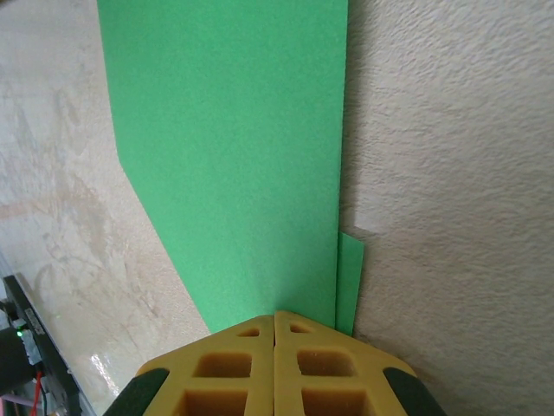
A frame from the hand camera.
Prompt: please estimate depth for the paper @ 225,156
No need to be exact.
Response: around 92 millimeters

Prompt: Tell me how much more distant the spot at 15,360 is than the spot at 355,283. No need to be exact.
Response: around 265 millimeters

Prompt: From the camera's point of view, is the narrow under-layer strip @ 349,282 more than 40 millimeters away?
Response: yep

